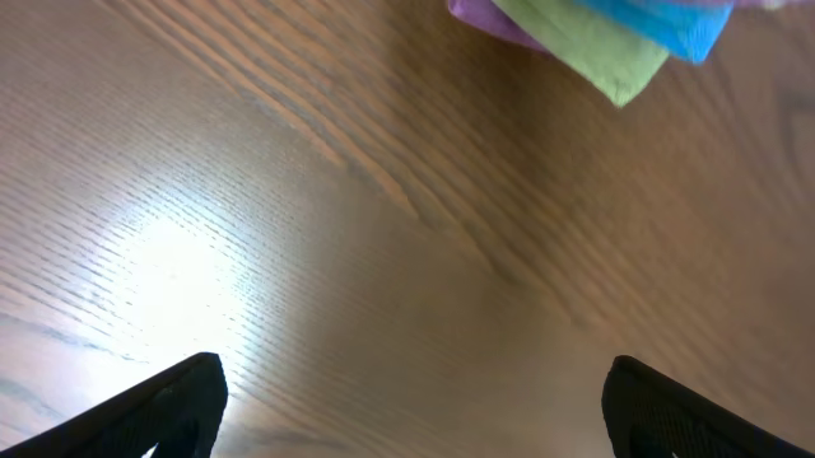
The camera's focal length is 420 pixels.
claw alignment to the cloth at 613,56:
right: 0.13 meters, then up: 0.06 meters
sensor-to-cloth at 613,56 distance:
0.25 meters
